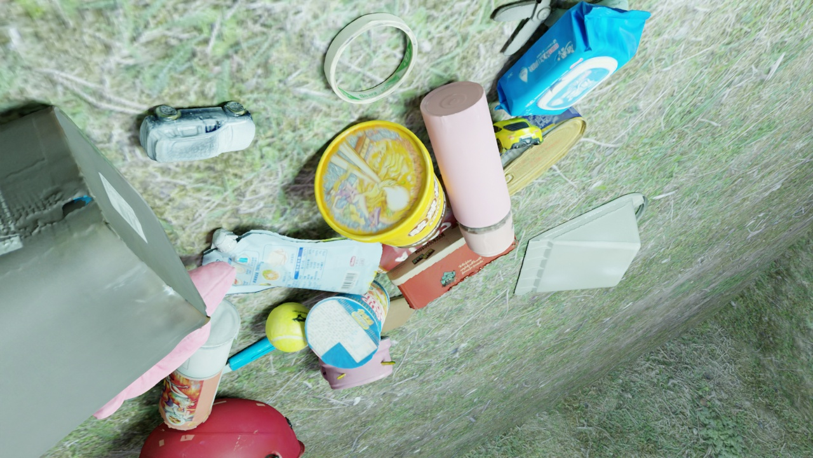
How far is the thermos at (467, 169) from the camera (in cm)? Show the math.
Opposite edges: (447, 83), (499, 255)
True size across the view ≈ 19.5 cm
Apparent size = √((499 − 447)² + (255 − 83)²) = 180 px
Focal length ≈ 580 px
Depth = focal length × true size ÷ apparent size = 580 × 19.5 ÷ 180 = 62.8 cm
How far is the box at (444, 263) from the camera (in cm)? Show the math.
Opposite edges: (412, 308), (515, 243)
True size across the view ≈ 16.2 cm
Apparent size = √((515 − 412)² + (308 − 243)²) = 122 px
Depth = focal length × true size ÷ apparent size = 580 × 16.2 ÷ 122 = 77.0 cm
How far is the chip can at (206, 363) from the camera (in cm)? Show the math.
Opposite edges: (224, 299), (177, 429)
True size across the view ≈ 17.1 cm
Apparent size = √((224 − 177)² + (429 − 299)²) = 138 px
Depth = focal length × true size ÷ apparent size = 580 × 17.1 ÷ 138 = 71.9 cm
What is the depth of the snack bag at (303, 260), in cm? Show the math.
Opposite edges: (202, 260), (379, 265)
True size across the view ≈ 19.8 cm
Apparent size = √((379 − 202)² + (265 − 260)²) = 177 px
Depth = focal length × true size ÷ apparent size = 580 × 19.8 ÷ 177 = 64.9 cm
